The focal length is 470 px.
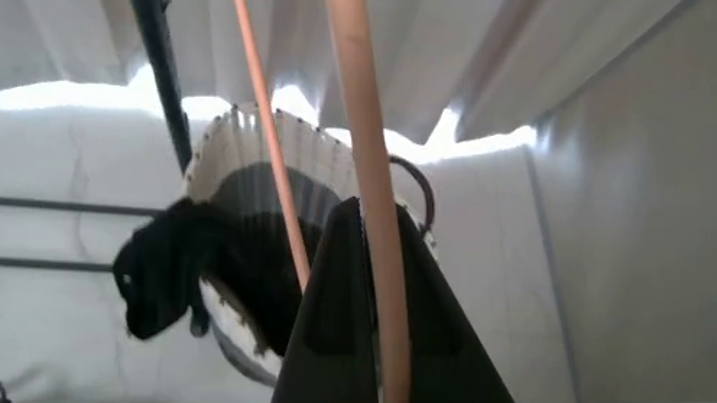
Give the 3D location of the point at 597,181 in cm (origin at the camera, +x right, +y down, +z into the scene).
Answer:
(60.0, -5.0, 121.8)

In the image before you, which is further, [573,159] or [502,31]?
[573,159]

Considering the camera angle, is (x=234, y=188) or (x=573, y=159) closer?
(x=234, y=188)

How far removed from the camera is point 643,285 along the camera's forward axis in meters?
1.047

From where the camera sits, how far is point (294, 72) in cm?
104.1

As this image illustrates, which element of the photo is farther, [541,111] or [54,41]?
[541,111]

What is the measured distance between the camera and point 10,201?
3.307ft

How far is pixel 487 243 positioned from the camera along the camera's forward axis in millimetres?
1278

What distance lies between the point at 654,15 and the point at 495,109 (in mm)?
377

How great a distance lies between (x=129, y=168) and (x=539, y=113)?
3.663 feet

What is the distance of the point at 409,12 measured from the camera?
91.5 centimetres

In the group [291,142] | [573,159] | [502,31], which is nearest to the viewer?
[291,142]

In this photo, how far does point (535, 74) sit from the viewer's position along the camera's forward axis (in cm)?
115.5

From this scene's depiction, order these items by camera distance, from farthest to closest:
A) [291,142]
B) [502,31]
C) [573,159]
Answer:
[573,159] > [502,31] > [291,142]

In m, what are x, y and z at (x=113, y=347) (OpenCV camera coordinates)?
(-0.524, 0.311, 0.943)

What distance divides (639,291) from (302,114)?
2.844 feet

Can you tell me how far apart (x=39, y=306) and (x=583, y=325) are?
126.7 centimetres

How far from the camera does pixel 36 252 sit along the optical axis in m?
0.982

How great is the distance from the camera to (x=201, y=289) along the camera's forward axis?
0.592 meters

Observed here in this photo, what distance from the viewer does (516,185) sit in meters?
1.379

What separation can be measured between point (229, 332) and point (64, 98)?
0.881m

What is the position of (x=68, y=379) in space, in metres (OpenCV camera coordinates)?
(-0.598, 0.366, 0.898)

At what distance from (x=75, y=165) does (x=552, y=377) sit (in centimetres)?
128.1
